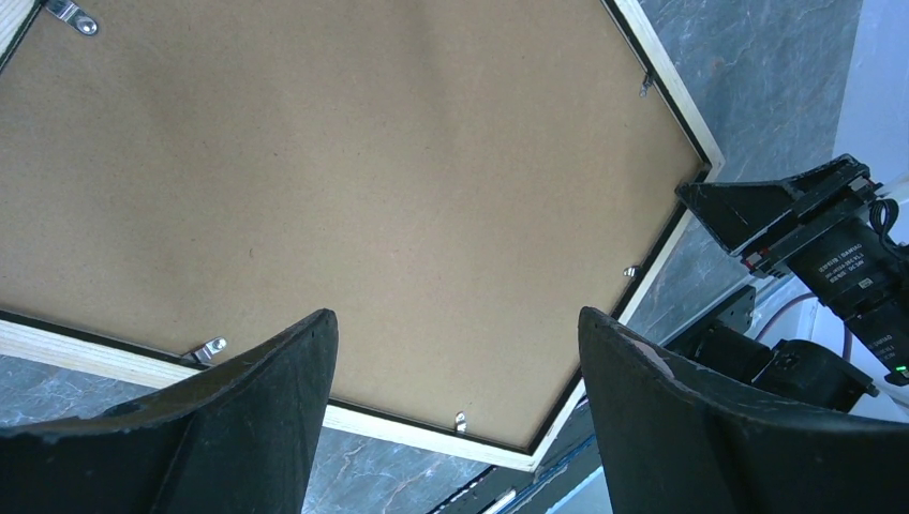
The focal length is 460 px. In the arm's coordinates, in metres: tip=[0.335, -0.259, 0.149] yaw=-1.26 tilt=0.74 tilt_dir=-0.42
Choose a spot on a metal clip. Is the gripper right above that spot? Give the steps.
Metal clip: at (86, 29)
Where the gripper would land: (331, 220)
Offset right in the picture ≈ -0.088 m
Offset up in the picture ≈ 0.092 m
Picture right, in the arm's axes = (cos(yaw), sin(yaw)) = (cos(-1.26), sin(-1.26)) = (0.306, -0.952)
Picture up, in the arm's axes = (-sin(yaw), cos(yaw)) = (0.952, 0.306)
Move = offset right × picture right + offset up × picture up = -0.088 × (0.306, -0.952) + 0.092 × (0.952, 0.306) = (0.061, 0.112) m
New position = tip + move = (0.335, -0.259) + (0.061, 0.112) = (0.396, -0.147) m
Length of the move = √(0.061² + 0.112²) = 0.128 m
Lined up (within 0.02 m)? 0.128 ≥ 0.02, so no
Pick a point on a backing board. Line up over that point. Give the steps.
Backing board: at (368, 160)
Where the gripper would land: (331, 220)
Offset right in the picture ≈ 0.025 m
Offset up in the picture ≈ 0.031 m
Picture right, in the arm's axes = (cos(yaw), sin(yaw)) = (cos(-1.26), sin(-1.26)) = (0.306, -0.952)
Picture up, in the arm's axes = (-sin(yaw), cos(yaw)) = (0.952, 0.306)
Move = offset right × picture right + offset up × picture up = 0.025 × (0.306, -0.952) + 0.031 × (0.952, 0.306) = (0.037, -0.014) m
New position = tip + move = (0.335, -0.259) + (0.037, -0.014) = (0.372, -0.273) m
Length of the move = √(0.037² + (-0.014)²) = 0.040 m
Lined up already (within 0.02 m)? 0.040 ≥ 0.02, so no
